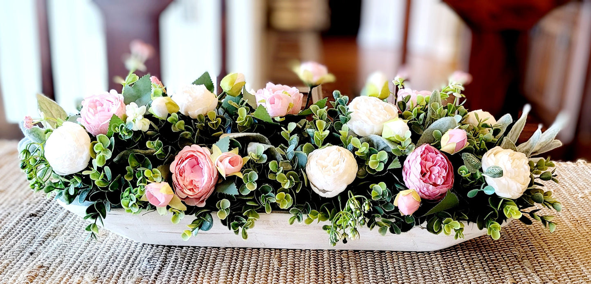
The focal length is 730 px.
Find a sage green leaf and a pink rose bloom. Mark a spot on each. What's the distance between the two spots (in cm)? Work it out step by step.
Sage green leaf: pixel (437, 126), depth: about 84.0 cm
Pink rose bloom: pixel (194, 175), depth: about 81.2 cm
Gap in the image plane: about 28.1 cm
Depth gap = 84.0 - 81.2 = 2.8 cm
Total distance = sqrt(gap in the image plane^2 + depth gap^2) = sqrt(28.1^2 + 2.8^2) = 28.2 cm
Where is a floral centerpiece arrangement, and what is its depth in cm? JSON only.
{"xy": [292, 157], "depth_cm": 83.5}
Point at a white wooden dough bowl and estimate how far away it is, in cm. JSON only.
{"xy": [270, 235], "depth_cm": 88.9}
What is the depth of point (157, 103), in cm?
82.2
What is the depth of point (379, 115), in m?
0.833
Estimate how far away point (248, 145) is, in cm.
84.5
